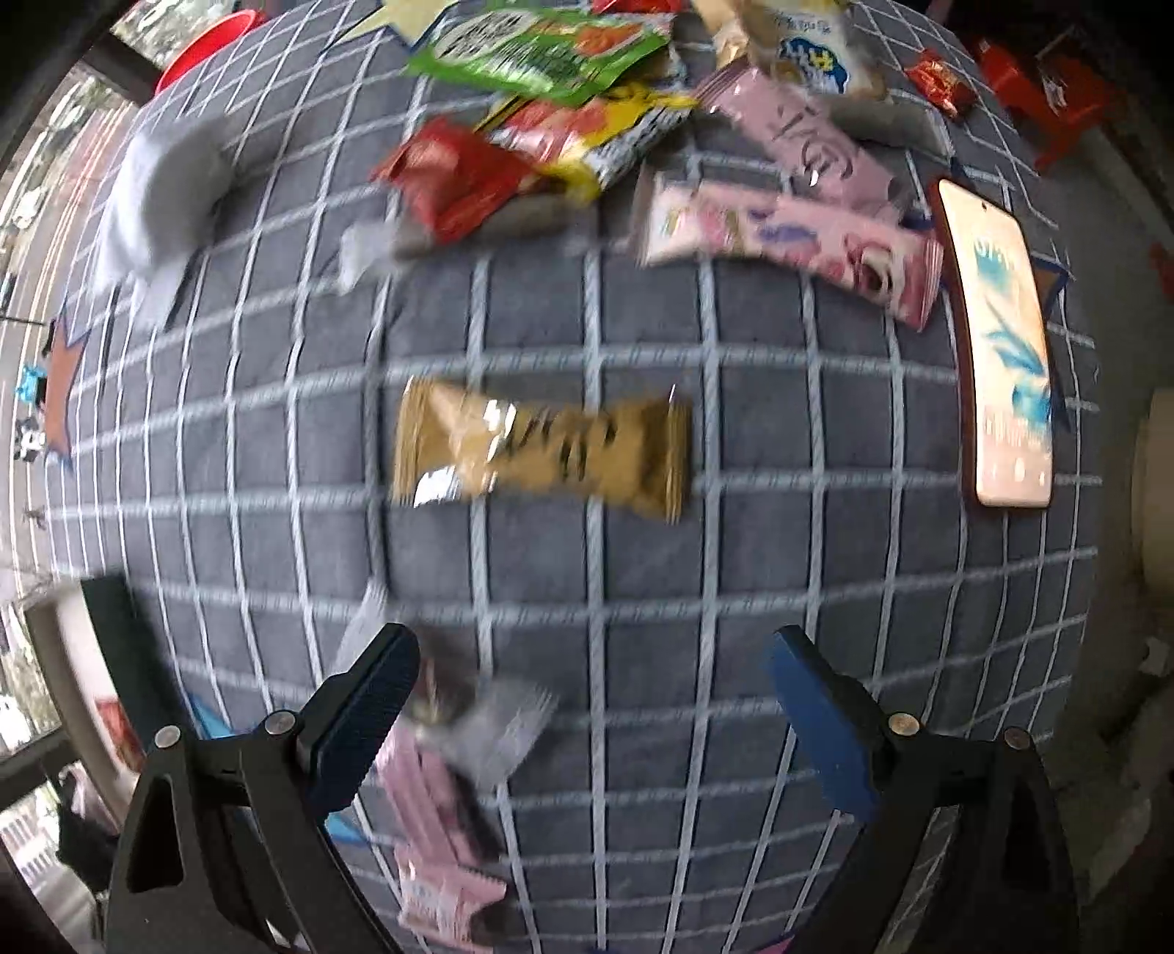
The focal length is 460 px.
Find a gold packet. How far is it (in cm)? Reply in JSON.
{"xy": [462, 442], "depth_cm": 14.9}
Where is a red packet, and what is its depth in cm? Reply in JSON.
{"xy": [454, 177], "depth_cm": 13.7}
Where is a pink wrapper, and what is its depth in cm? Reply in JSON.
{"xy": [890, 266], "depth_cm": 13.5}
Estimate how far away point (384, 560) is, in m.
0.154
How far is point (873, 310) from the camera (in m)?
0.138
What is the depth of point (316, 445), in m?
0.151
